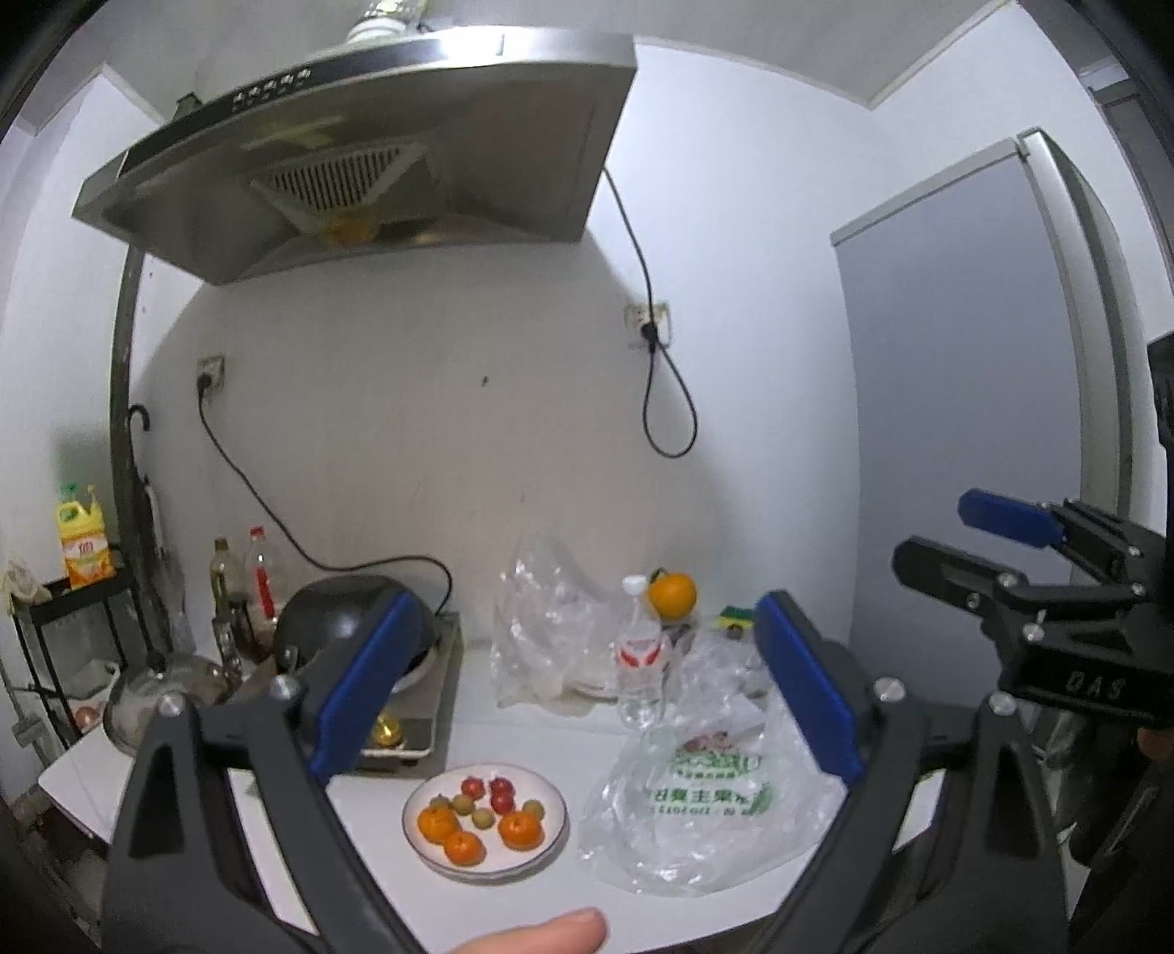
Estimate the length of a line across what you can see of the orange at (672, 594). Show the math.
Physical size ≈ 9.2 cm
Endpoints: (671, 621), (673, 573)
Size in the image = sqrt((673 - 671)^2 + (621 - 573)^2) = 48 px
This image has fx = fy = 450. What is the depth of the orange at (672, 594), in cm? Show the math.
Depth = focal length * physical size / size in the image = 450 * 9.2 / 48 = 86.2 cm
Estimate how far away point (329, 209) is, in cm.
59.4
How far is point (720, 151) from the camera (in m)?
0.884
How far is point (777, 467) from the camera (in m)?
0.946
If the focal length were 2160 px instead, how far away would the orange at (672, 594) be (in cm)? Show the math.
Depth = focal length * physical size / size in the image = 2160 * 9.2 / 48 = 414.0 cm
